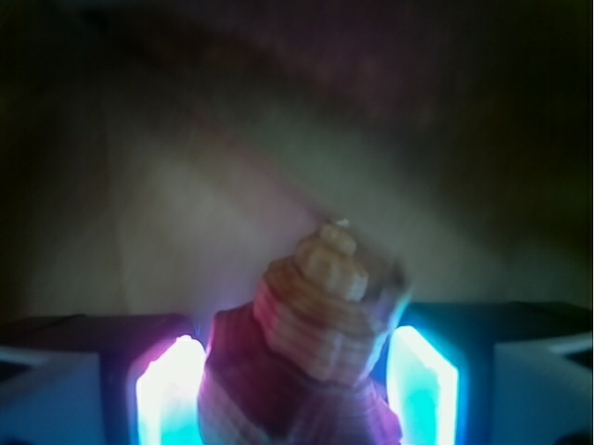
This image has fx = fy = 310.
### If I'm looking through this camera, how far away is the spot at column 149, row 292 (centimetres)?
approx. 11.2 centimetres

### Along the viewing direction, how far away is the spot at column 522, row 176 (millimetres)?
approx. 107 millimetres

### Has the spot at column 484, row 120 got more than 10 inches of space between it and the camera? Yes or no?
no

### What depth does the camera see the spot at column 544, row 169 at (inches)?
approx. 4.2 inches

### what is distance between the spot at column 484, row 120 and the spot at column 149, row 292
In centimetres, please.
approx. 13.8 centimetres

